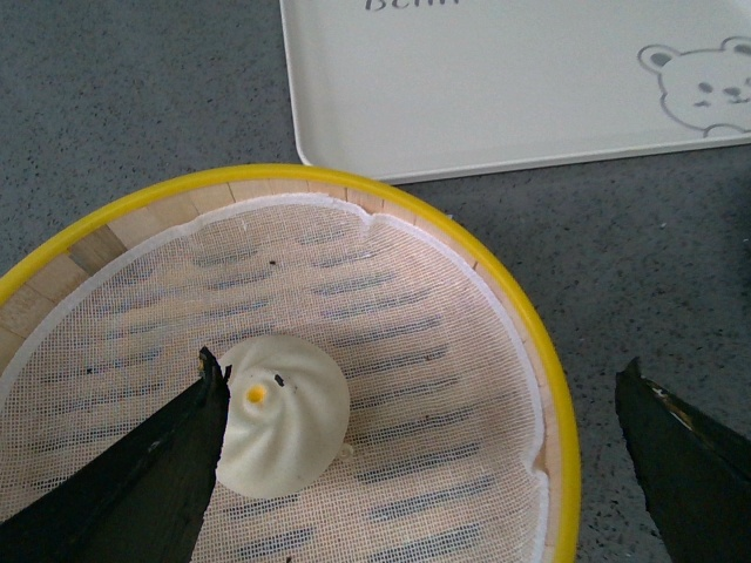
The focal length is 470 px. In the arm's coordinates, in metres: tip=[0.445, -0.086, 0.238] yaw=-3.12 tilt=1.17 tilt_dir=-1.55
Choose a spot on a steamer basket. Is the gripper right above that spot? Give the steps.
Steamer basket: at (516, 307)
Where the gripper would land: (396, 492)
Error right in the image ≈ 0.044 m
Error up in the image ≈ 0.055 m
Image right, in the arm's axes = (cos(yaw), sin(yaw)) = (cos(-3.12), sin(-3.12)) = (-1.000, -0.022)
Image up, in the arm's axes = (-sin(yaw), cos(yaw)) = (0.022, -1.000)
Move = error right · image right + error up · image up = 0.044 · (-1.000, -0.022) + 0.055 · (0.022, -1.000) = (-0.043, -0.056) m
New position = tip + move = (0.445, -0.086) + (-0.043, -0.056) = (0.402, -0.142) m
Distance to move = √((-0.043)² + (-0.056)²) = 0.071 m
Lined up (within 0.02 m)? 0.071 ≥ 0.02, so no
